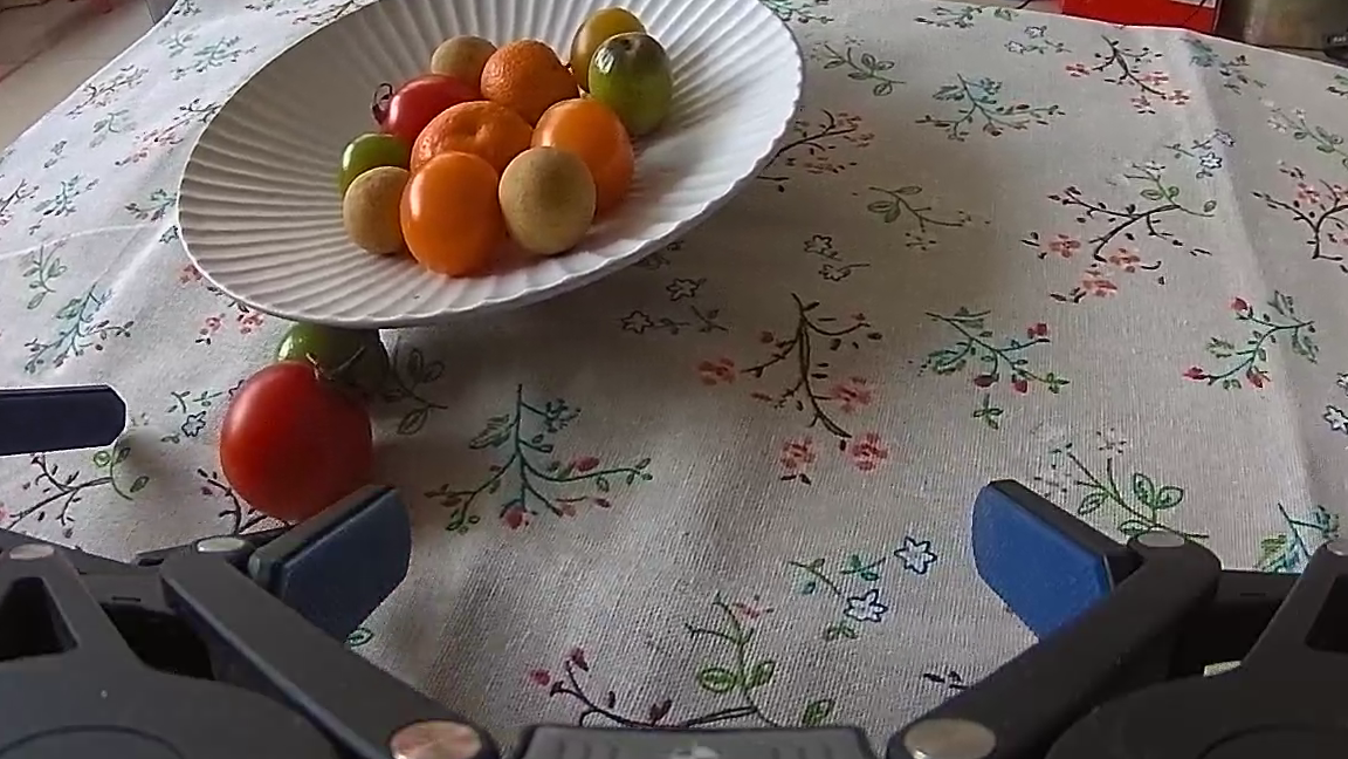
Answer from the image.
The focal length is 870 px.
> The olive-yellow round fruit at x=544, y=191 width (inches)? A rough figure will do. Spell it out.
One inch
> Which one is more in the foreground, the red tomato at x=297, y=439 or the ribbed white ceramic plate at x=259, y=196?
The red tomato
